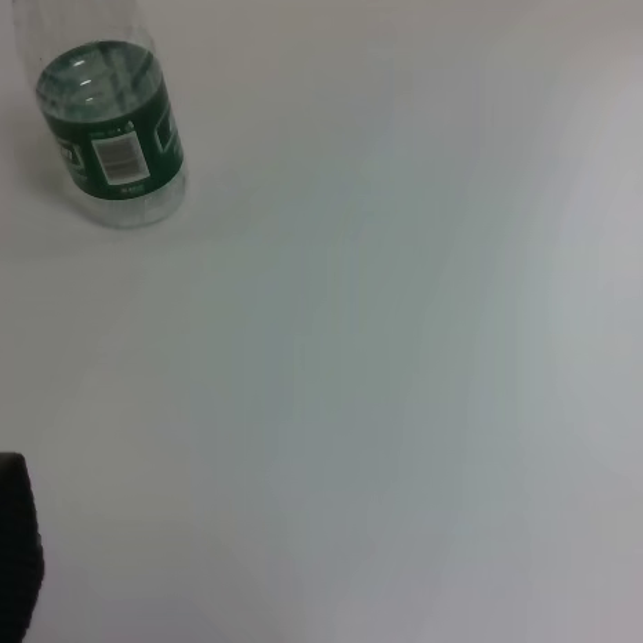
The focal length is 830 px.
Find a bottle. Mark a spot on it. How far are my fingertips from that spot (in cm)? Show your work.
Where the fingertips would meet: pixel (396, 530), depth ≈ 12.0 cm
Bottle: pixel (86, 50), depth ≈ 37.4 cm
Forward = object depth - fingertip depth = 37.4 - 12.0 = 25.4 cm
Right of the fingertips ≈ -12.8 cm
Down from the fingertips ≈ -15.0 cm
Total distance = sqrt(forward^2 + right^2 + down^2) = sqrt(25.4^2 + (-12.8)^2 + (-15.0)^2) = 32.2 cm
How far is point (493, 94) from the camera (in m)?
0.504
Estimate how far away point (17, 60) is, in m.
0.529
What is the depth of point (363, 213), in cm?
44.7
